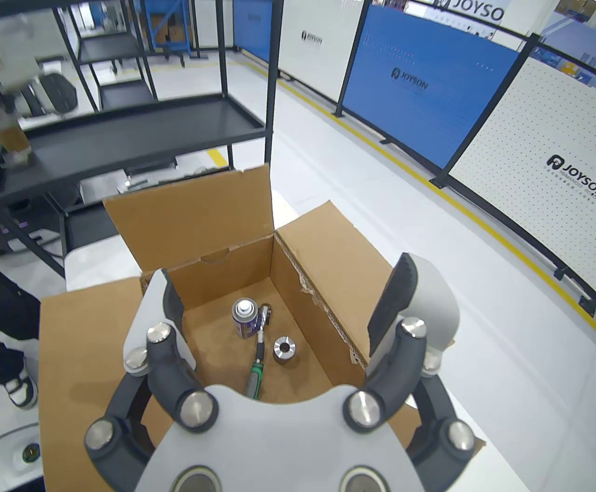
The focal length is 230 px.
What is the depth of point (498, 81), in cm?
149.9
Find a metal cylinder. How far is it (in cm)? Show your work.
Position in the image: (284, 347)
Endpoints: (274, 359), (292, 340)
Size in the image = sqrt((292 - 274)^2 + (359 - 340)^2) = 26 px
Real size: about 4.4 cm
Depth = focal length * real size / size in the image = 230 * 4.4 / 26 = 38.9 cm
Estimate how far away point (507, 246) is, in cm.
167.1
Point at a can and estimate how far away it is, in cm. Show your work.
Position in the image: (245, 310)
Endpoints: (233, 318), (257, 318)
Size in the image = 257 - 233 = 24 px
Real size: about 3.8 cm
Depth = focal length * real size / size in the image = 230 * 3.8 / 24 = 36.4 cm
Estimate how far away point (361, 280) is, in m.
0.35
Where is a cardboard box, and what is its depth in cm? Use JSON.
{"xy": [321, 277], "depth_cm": 35.7}
